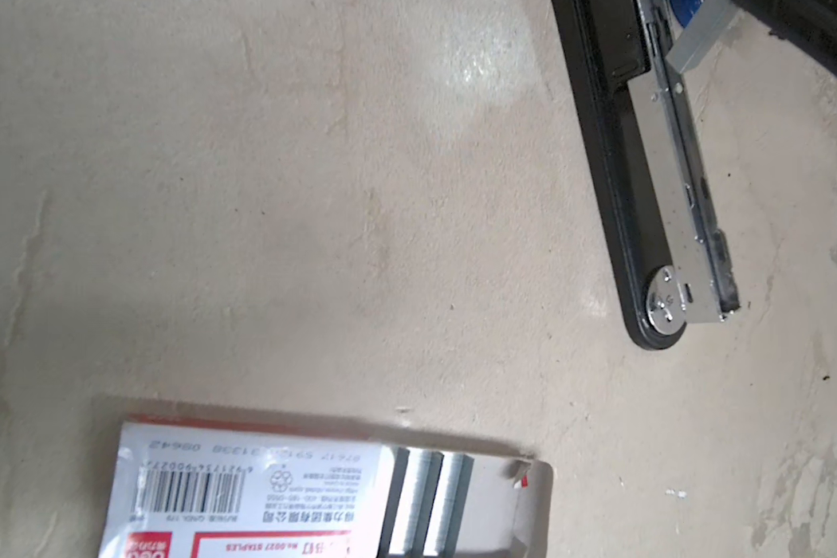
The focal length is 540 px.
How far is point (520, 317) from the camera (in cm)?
20.7
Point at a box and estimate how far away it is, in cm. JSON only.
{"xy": [237, 501], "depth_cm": 14.7}
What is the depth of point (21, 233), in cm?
12.8
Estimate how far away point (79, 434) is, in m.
0.136
